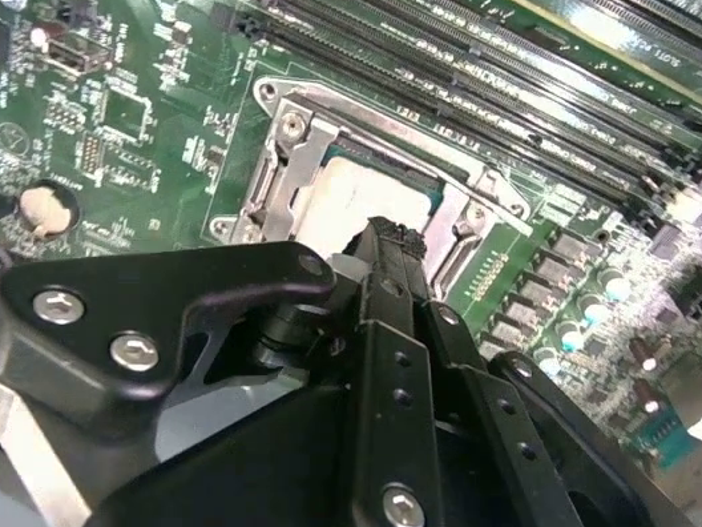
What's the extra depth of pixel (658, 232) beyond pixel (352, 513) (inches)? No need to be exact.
4 inches
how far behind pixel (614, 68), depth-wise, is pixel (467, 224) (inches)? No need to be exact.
1 inch
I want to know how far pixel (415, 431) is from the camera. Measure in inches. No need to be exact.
3 inches
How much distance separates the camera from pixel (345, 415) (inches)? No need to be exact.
3 inches
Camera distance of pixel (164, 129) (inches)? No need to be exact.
7 inches
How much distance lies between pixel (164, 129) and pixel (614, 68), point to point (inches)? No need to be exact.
6 inches
